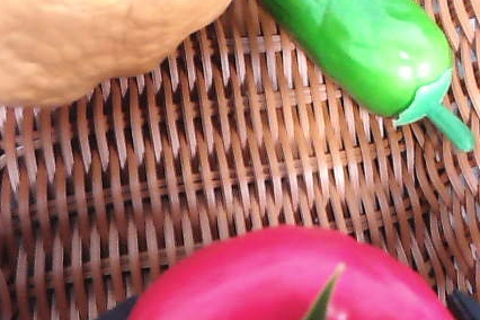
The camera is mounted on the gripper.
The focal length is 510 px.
Q: In the photo, is the yellow fruit seen at (53,5) further right or further left than the green vegetable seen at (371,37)?
A: Left
Q: Is the gripper currently left of the wicker basket seen at (65,206)? Reply YES or NO.
A: NO
Q: Toward the wicker basket seen at (65,206), does the green vegetable need to move up or down in the image?
A: Down
Q: Should the yellow fruit seen at (53,5) go down or up in the frame in order to reach the wicker basket seen at (65,206)?
A: Down
